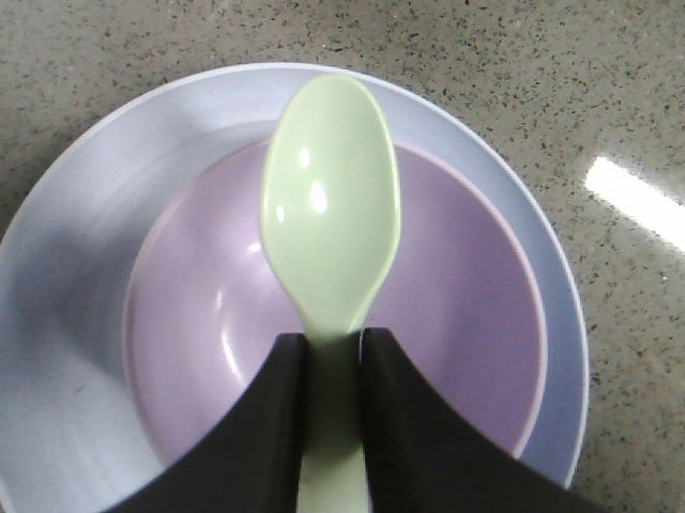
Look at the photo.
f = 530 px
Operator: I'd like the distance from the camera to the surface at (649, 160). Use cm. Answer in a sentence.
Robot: Along the camera's viewing axis, the surface at (649, 160) is 27.9 cm out.
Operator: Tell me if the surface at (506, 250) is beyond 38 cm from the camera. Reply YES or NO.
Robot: NO.
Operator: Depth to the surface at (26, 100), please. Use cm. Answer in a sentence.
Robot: Judging by eye, the surface at (26, 100) is 23.9 cm from the camera.
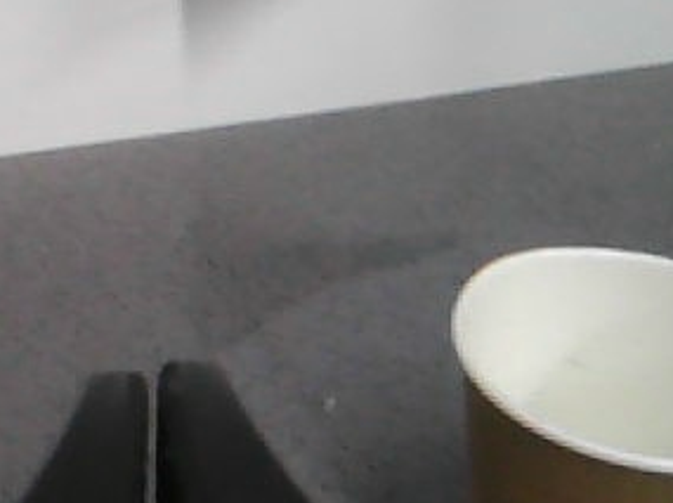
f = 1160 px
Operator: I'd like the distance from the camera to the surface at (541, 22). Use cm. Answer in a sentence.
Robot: Along the camera's viewing axis, the surface at (541, 22) is 76.4 cm out.
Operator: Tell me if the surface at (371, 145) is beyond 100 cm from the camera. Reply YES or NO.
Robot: NO.
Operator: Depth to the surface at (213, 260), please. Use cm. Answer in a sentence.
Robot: Judging by eye, the surface at (213, 260) is 58.0 cm from the camera.
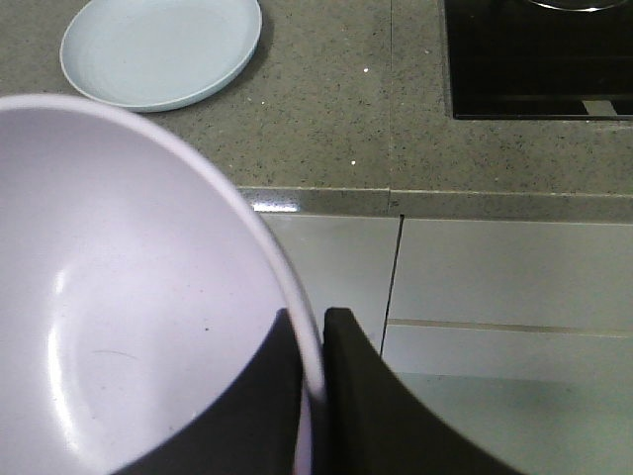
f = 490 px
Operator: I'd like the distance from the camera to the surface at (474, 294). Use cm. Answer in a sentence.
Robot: Along the camera's viewing axis, the surface at (474, 294) is 64.8 cm out.
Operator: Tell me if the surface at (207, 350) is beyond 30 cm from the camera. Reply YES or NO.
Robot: NO.
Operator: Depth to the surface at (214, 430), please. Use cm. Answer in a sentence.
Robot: Judging by eye, the surface at (214, 430) is 6.8 cm from the camera.
